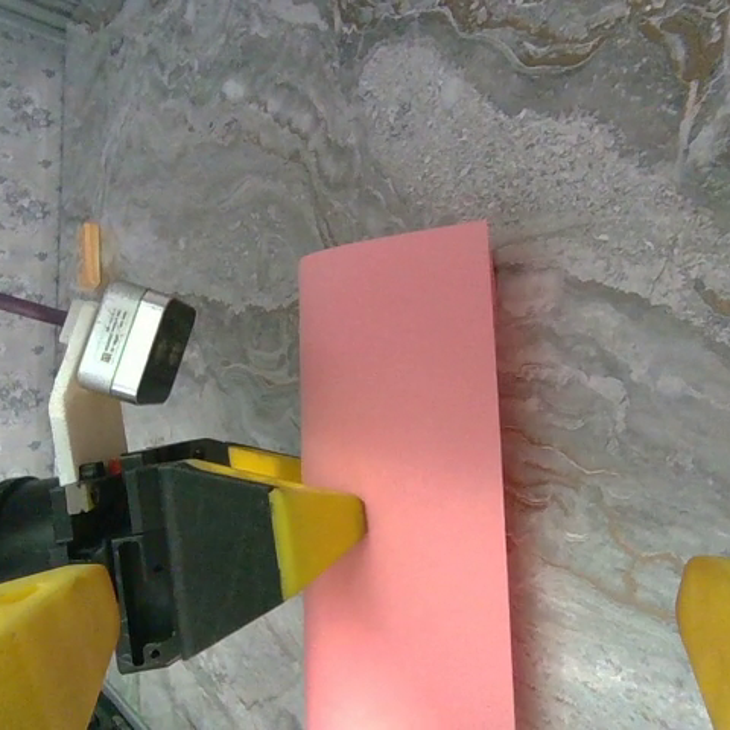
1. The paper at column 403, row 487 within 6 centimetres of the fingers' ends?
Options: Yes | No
No
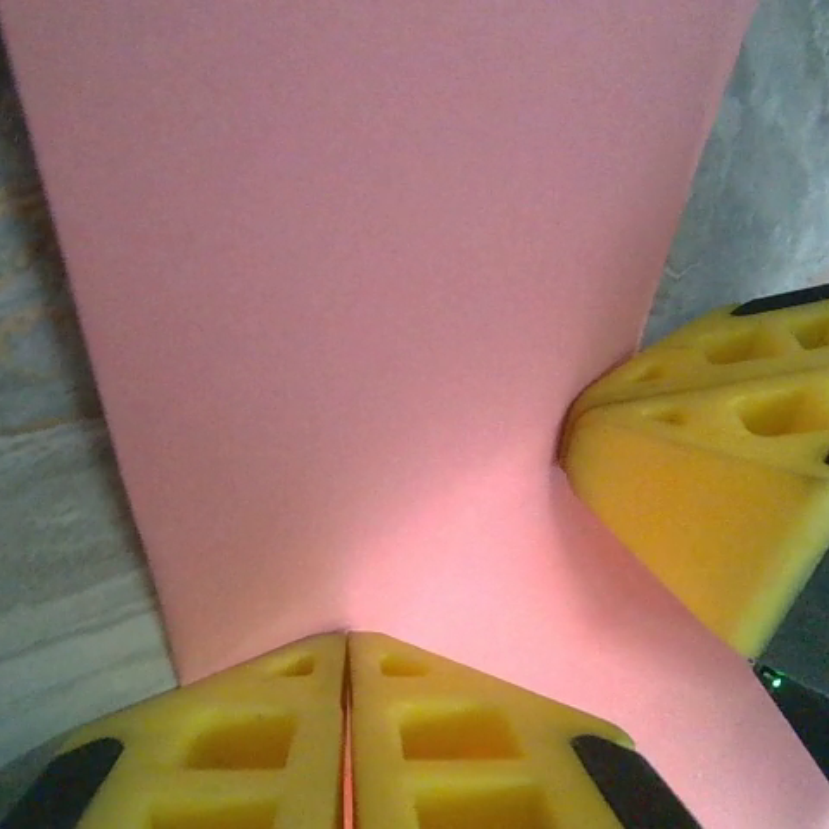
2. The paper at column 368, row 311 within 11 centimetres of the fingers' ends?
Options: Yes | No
Yes
